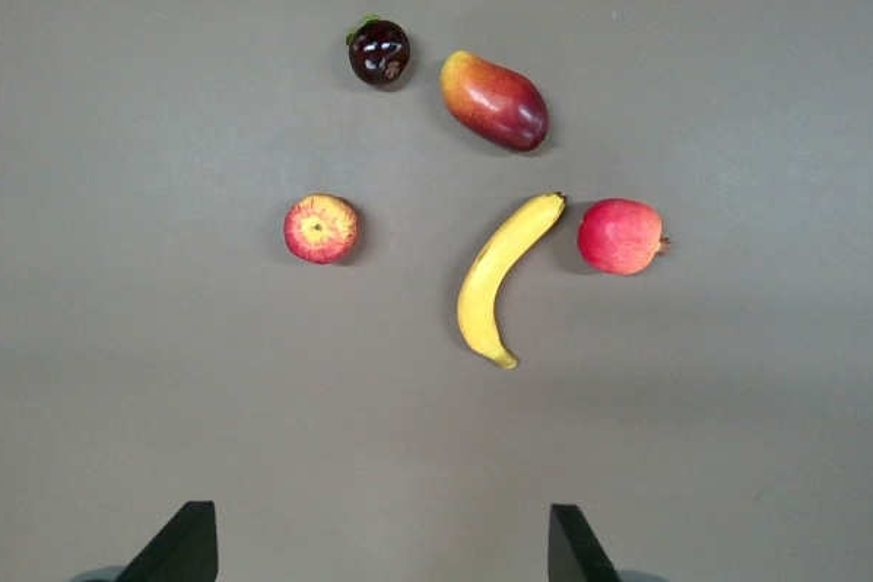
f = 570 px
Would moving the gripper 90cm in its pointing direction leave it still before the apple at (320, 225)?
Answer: No.
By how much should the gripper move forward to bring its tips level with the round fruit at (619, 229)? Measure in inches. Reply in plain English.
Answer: The along-axis distance from the fingertips to the round fruit at (619, 229) works out to 14.8in.
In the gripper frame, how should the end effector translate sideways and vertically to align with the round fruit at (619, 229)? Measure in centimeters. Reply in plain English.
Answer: To line the gripper up with the round fruit at (619, 229) in its own frame, it should move 19.8cm to the right and 11.4cm up.
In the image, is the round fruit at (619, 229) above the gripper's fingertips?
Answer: Yes.
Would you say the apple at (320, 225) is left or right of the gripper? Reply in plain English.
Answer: The apple at (320, 225) lies to the gripper's left.
